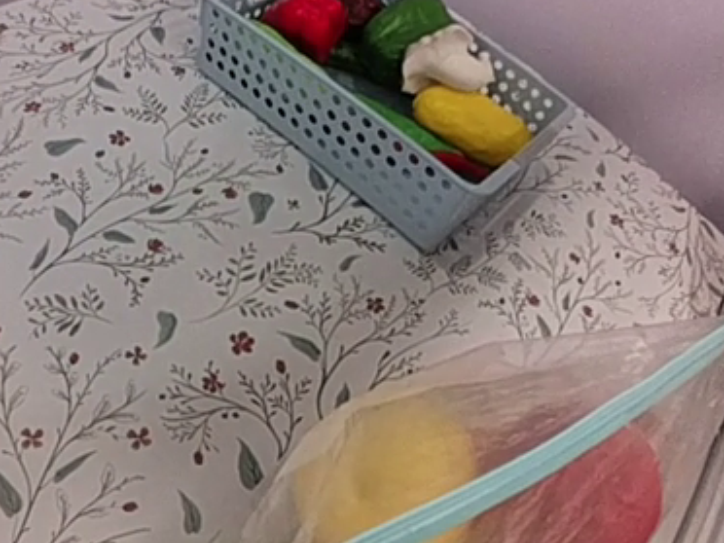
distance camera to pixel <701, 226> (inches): 28
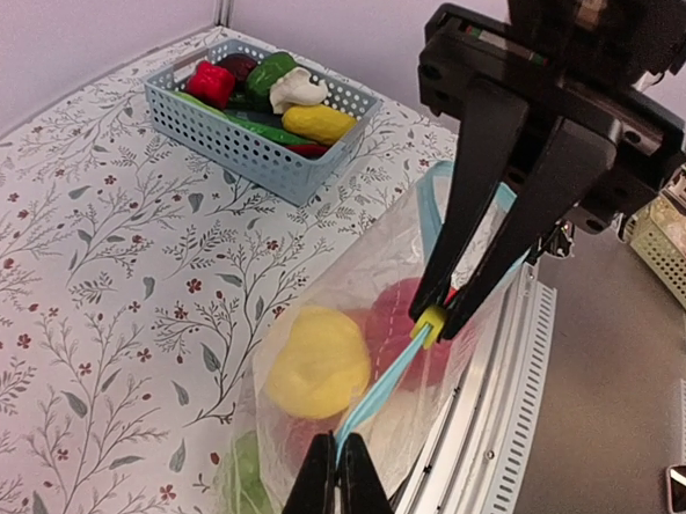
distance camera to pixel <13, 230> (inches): 14
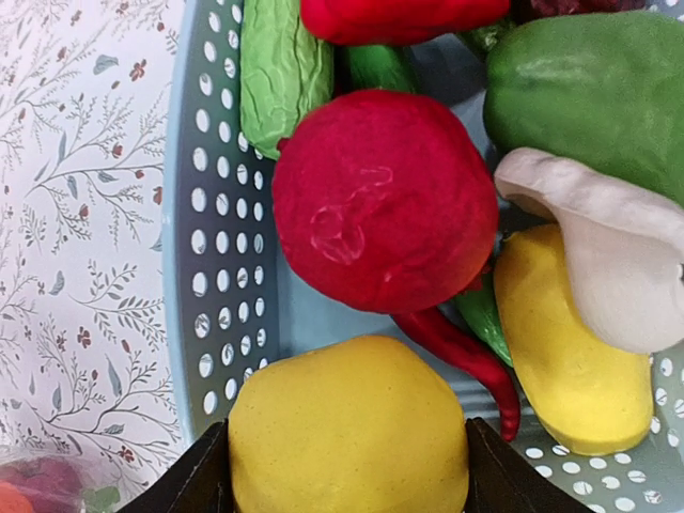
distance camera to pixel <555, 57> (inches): 3
